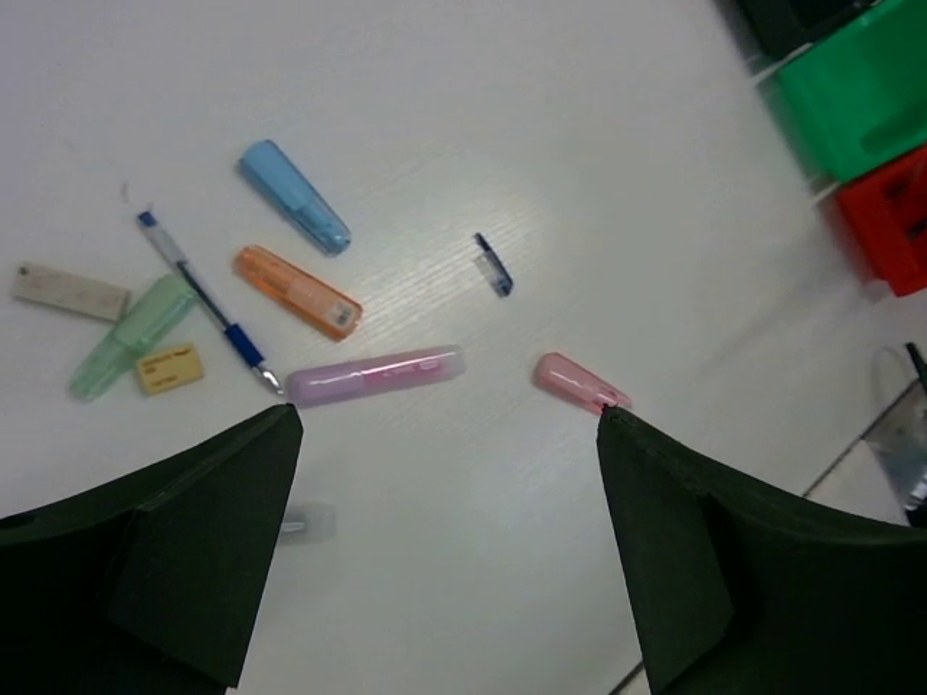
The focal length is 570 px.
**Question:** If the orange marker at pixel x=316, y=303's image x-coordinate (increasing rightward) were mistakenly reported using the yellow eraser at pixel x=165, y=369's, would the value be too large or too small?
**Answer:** Too small

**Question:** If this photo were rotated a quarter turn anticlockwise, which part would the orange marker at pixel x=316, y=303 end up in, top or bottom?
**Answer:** Bottom

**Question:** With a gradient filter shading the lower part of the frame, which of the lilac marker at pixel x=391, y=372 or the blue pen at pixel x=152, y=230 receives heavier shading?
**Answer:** The lilac marker

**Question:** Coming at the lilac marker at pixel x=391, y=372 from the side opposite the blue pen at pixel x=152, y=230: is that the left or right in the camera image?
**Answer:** Right

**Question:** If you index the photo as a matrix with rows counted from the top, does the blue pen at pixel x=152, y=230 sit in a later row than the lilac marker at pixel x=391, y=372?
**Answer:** No

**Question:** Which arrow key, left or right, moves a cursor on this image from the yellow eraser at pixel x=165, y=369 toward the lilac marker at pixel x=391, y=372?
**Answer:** Right

